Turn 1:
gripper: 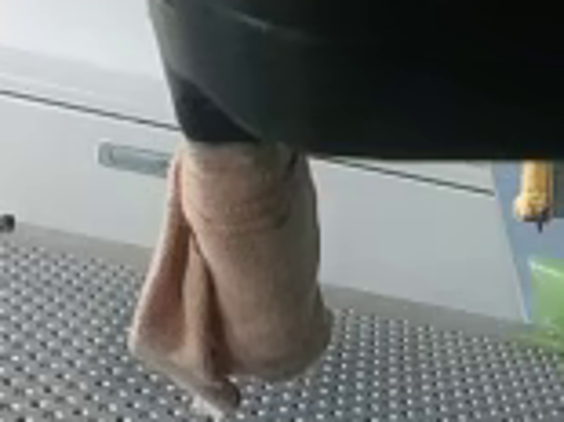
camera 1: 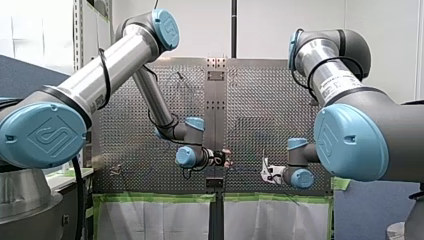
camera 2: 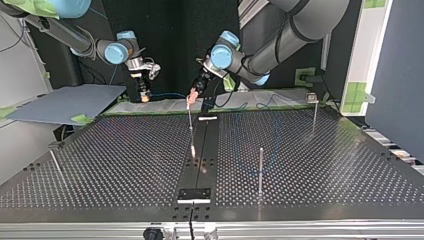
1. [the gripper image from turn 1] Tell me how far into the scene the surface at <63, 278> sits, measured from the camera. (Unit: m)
About 0.743 meters
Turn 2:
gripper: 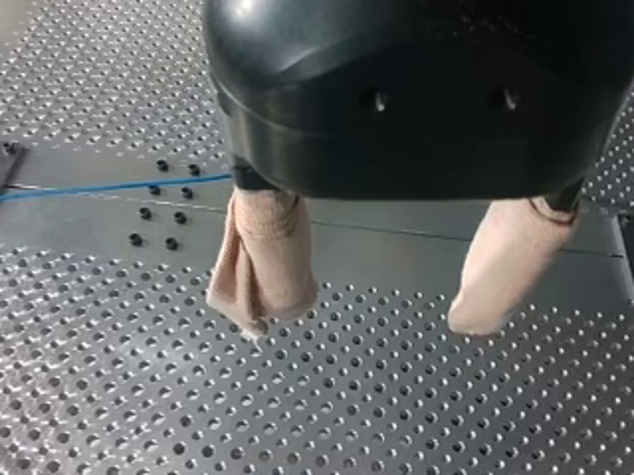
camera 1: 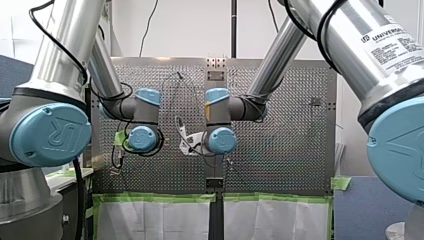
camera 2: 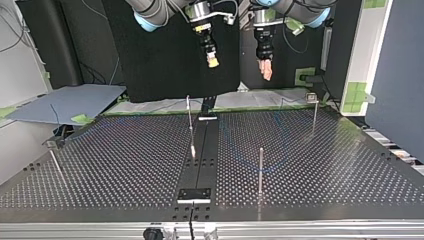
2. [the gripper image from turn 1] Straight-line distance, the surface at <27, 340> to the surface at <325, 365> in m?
About 0.171 meters
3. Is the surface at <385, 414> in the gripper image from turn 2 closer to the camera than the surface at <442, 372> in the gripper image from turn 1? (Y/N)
Y
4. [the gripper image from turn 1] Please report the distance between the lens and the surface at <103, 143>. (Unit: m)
About 1.305 meters
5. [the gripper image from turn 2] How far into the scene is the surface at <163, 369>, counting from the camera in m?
About 0.462 meters
